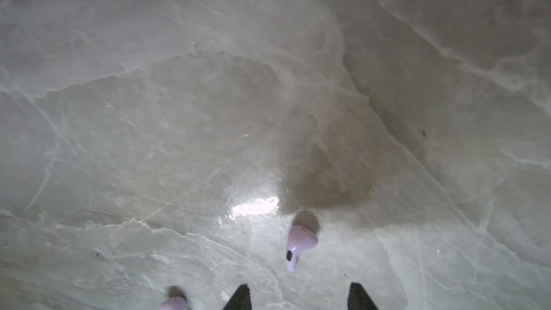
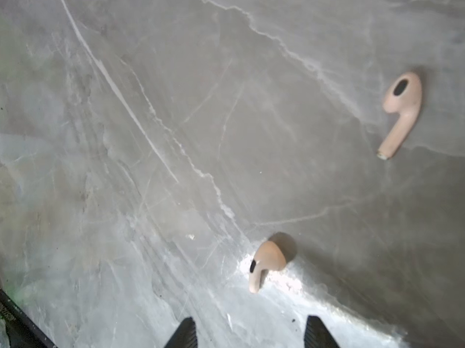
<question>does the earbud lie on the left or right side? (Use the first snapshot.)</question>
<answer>left</answer>
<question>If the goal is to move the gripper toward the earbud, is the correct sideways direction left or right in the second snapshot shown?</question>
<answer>right</answer>
